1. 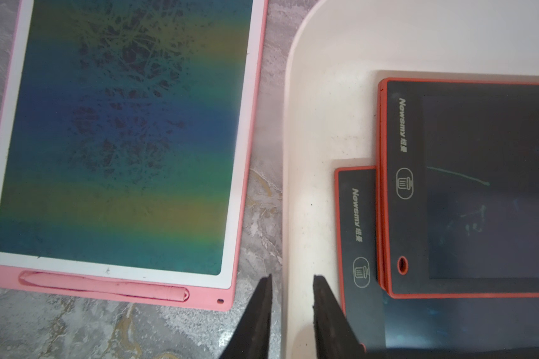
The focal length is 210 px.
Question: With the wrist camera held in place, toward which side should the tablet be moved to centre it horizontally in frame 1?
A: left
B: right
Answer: A

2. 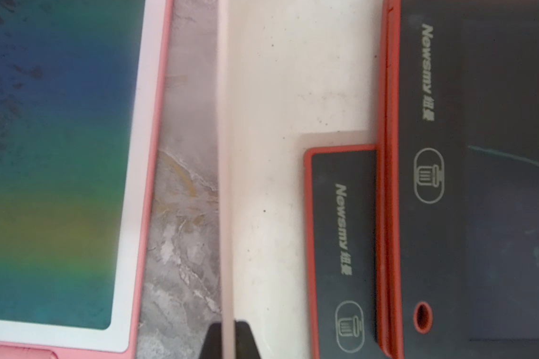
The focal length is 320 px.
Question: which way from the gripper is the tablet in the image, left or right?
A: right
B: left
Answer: A

